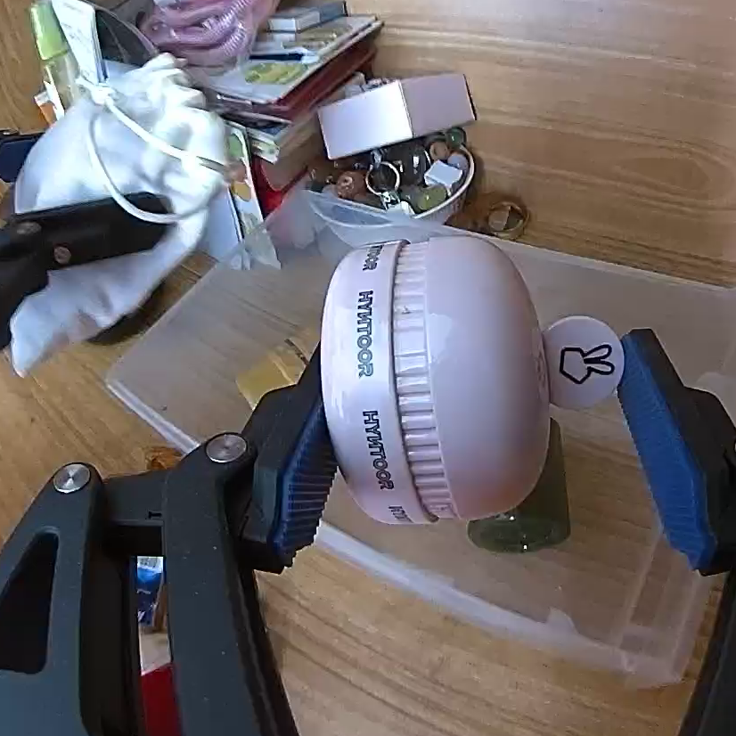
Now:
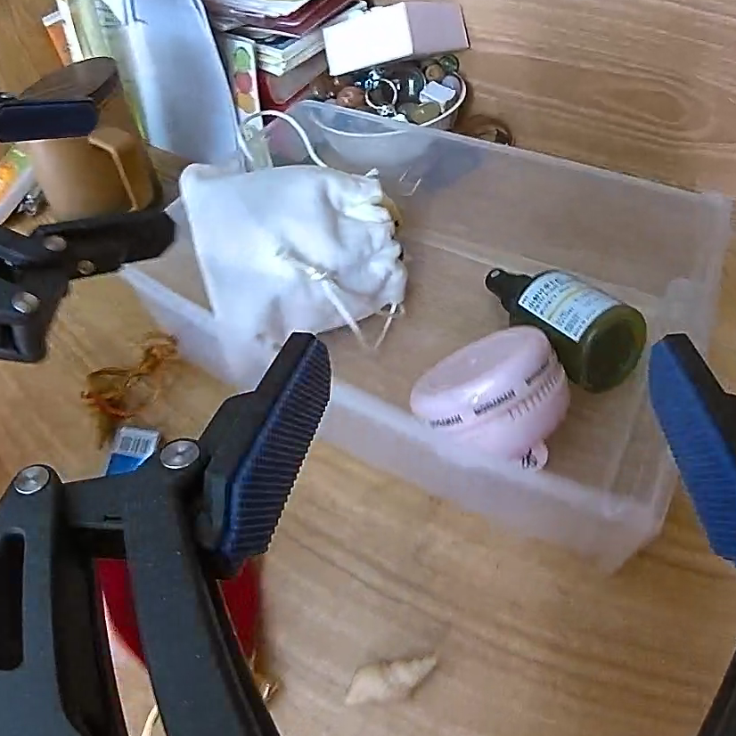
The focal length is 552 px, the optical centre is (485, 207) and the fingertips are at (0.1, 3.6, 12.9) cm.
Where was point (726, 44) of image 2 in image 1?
out of view
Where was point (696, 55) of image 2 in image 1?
[717, 118]
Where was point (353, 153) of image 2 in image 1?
[357, 241]
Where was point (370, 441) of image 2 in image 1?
[383, 560]
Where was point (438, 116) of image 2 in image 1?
[445, 200]
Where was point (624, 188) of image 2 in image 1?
[645, 286]
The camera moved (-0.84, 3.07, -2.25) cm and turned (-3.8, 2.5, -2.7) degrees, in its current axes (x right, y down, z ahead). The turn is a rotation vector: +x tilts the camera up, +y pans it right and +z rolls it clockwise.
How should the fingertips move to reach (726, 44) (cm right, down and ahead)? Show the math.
Same point in image 1: out of view, so can't triangulate
Depth ≈ 30.8 cm
Right of the camera ≈ 14.9 cm
Down from the camera ≈ -10.1 cm
Offset = (right, down, depth) - fingertips = (14.9, -10.1, 30.8) - (0.1, 3.6, 12.9) = (14.8, -13.7, 17.9) cm
If I closed now, would that point be between the fingertips? no
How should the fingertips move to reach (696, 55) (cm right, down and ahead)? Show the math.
Same point in image 1: (717, 118)
Lens distortion: too large to triangulate
Depth ≈ 32.1 cm
Right of the camera ≈ 13.3 cm
Down from the camera ≈ -9.6 cm
Offset = (right, down, depth) - fingertips = (13.3, -9.6, 32.1) - (0.1, 3.6, 12.9) = (13.2, -13.2, 19.2) cm
If I closed now, would that point be between the fingertips? no
